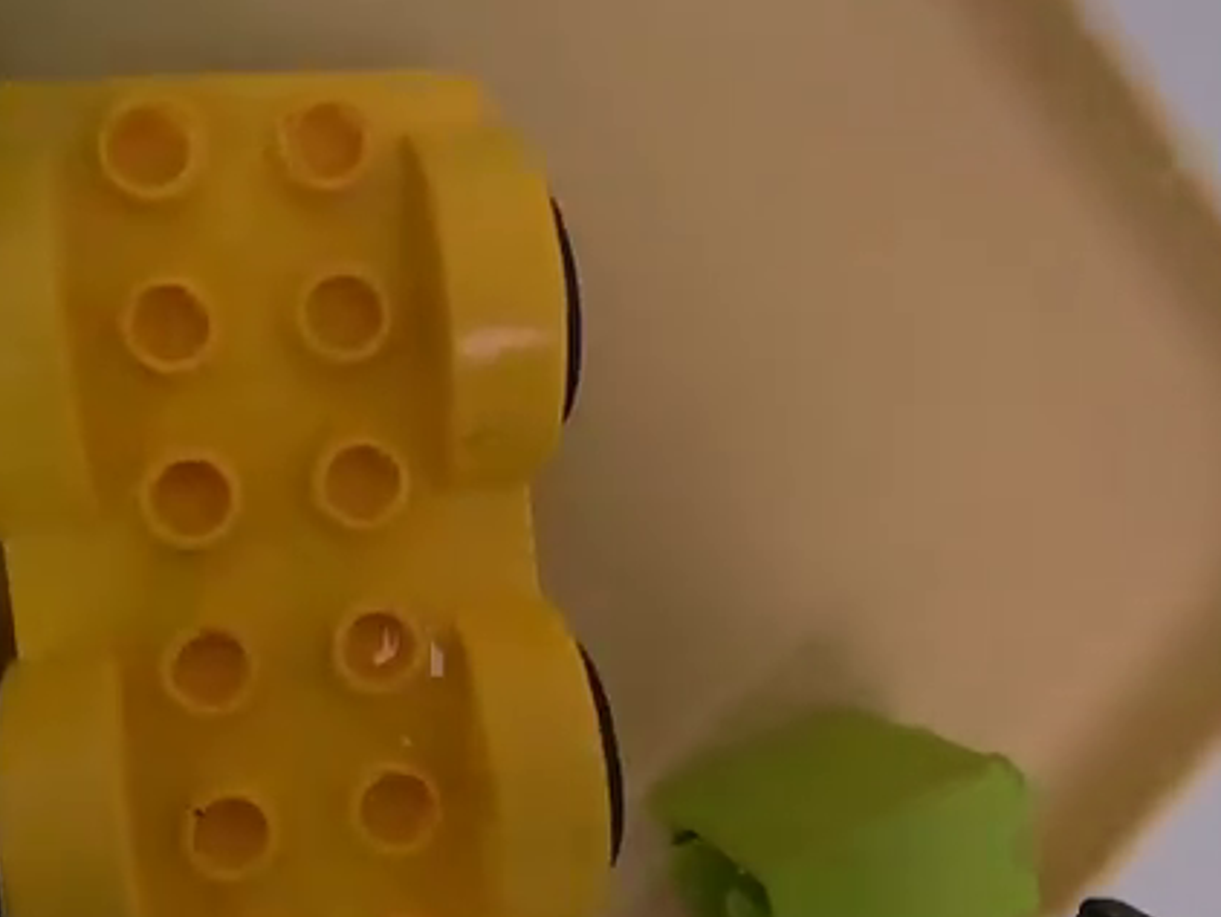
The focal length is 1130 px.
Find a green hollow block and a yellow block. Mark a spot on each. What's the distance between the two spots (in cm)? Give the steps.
Green hollow block: at (854, 863), depth ≈ 11.7 cm
Yellow block: at (250, 313), depth ≈ 10.9 cm
Difference in the image plane ≈ 8.2 cm
Depth difference = 11.7 − 10.9 = 0.8 cm
Straight-line distance = √(difference in the image plane² + depth difference²) = √(8.2² + 0.8²) = 8.2 cm
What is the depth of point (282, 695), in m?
0.11
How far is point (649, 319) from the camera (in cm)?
13.9
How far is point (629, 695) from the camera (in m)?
0.14
